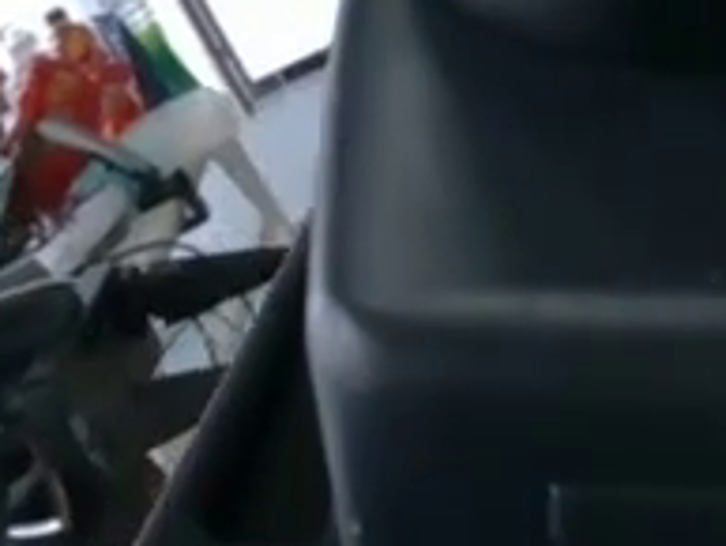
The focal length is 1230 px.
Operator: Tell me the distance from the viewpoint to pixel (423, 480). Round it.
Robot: Around 2 in
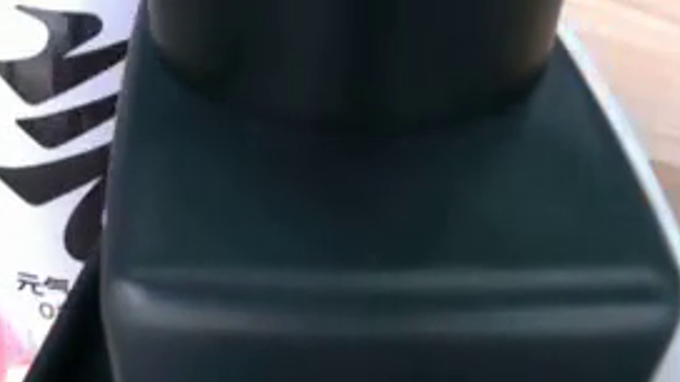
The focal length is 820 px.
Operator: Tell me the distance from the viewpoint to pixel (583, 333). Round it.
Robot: Around 2 in
